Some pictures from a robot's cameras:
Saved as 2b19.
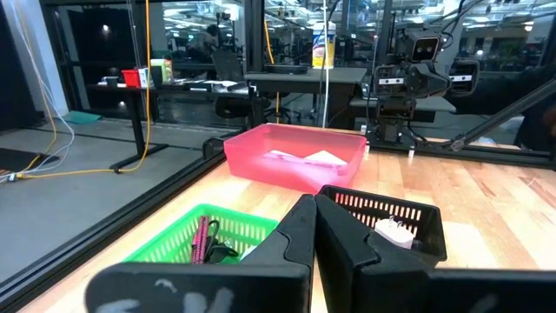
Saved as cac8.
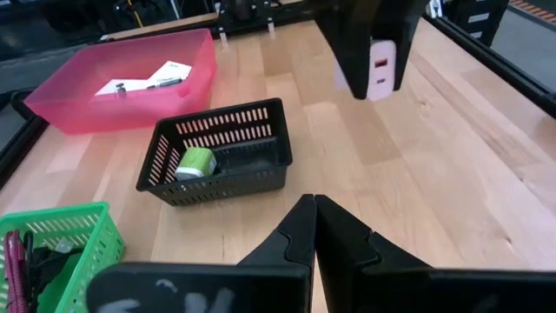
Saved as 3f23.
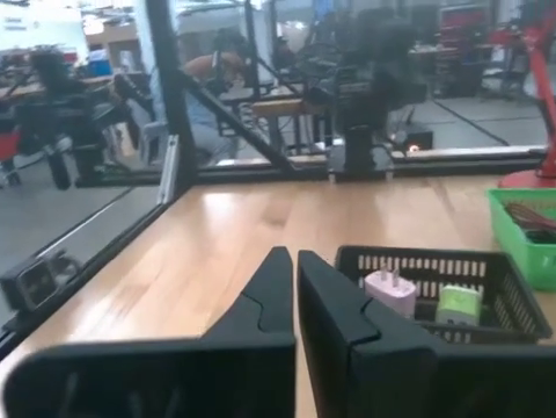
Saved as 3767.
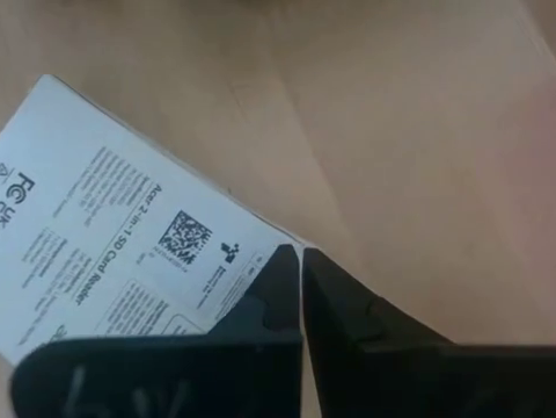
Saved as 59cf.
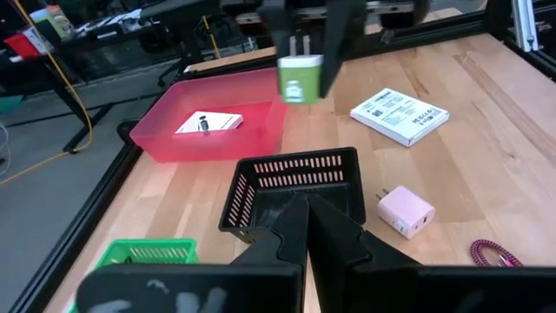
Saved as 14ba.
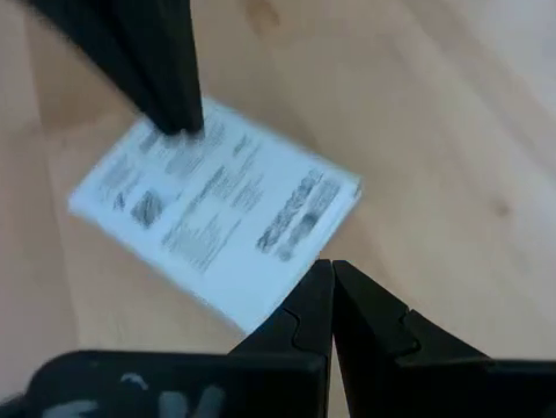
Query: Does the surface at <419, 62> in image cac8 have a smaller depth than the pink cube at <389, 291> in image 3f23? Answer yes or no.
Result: no
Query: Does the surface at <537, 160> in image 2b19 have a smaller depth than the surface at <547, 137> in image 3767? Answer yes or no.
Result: no
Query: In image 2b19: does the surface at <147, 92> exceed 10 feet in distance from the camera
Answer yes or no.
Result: no
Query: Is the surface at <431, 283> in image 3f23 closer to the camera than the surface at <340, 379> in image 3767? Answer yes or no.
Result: no
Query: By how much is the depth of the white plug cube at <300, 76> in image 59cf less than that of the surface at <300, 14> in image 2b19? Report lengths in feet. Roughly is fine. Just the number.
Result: 10
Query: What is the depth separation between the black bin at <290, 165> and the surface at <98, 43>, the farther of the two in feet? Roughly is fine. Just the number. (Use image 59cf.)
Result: 5
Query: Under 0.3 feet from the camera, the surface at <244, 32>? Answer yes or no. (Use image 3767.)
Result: no
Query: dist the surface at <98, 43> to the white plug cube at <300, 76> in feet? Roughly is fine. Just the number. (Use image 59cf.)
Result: 7
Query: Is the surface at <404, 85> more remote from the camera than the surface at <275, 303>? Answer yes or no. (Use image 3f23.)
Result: yes
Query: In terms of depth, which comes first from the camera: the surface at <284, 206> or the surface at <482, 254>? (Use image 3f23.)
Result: surface at <482, 254>
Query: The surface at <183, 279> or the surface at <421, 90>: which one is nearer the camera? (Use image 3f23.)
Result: surface at <183, 279>
